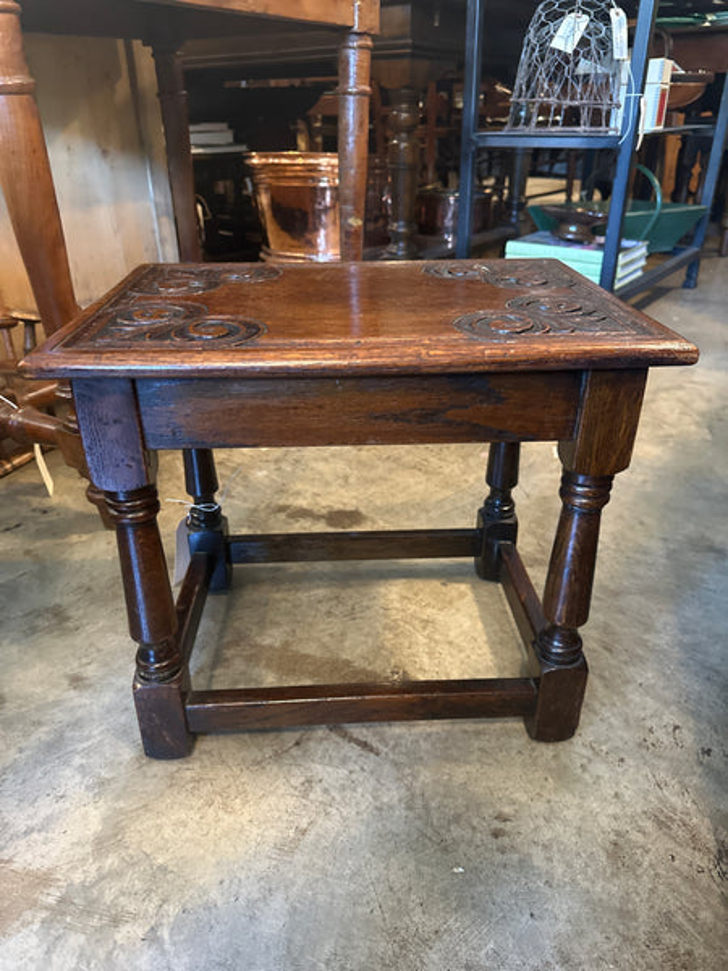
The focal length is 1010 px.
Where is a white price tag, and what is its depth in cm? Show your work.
Position in the image: (182, 552)
Endpoints: (178, 585), (185, 517)
Span in pixels = √((185 - 178)² + (585 - 517)²) = 68 px
Actual span ≈ 6.7 cm
Distance = focal length × actual span / span in pixels = 1010 × 6.7 / 68 = 99.5 cm
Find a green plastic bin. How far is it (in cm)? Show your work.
Position in the image: (643, 219)
Endpoints: (531, 216), (704, 214)
Span in pixels = √((704 - 531)² + (216 - 214)²) = 173 px
Actual span ≈ 33.4 cm
Distance = focal length × actual span / span in pixels = 1010 × 33.4 / 173 = 195.0 cm
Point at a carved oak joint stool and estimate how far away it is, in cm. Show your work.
Position in the image: (356, 397)
Endpoints: (89, 465), (633, 431)
Span in pixels = √((633 - 89)² + (465 - 431)²) = 545 px
Actual span ≈ 39.1 cm
Distance = focal length × actual span / span in pixels = 1010 × 39.1 / 545 = 72.5 cm
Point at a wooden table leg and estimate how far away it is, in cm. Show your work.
Position in the image: (138, 560)
Endpoints: (105, 382), (173, 758)
Span in pixels = √((173 - 105)² + (758 - 382)²) = 382 px
Actual span ≈ 28.5 cm
Distance = focal length × actual span / span in pixels = 1010 × 28.5 / 382 = 75.4 cm
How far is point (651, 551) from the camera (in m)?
1.093
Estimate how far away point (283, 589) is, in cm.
102.7
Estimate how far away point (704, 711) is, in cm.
86.5
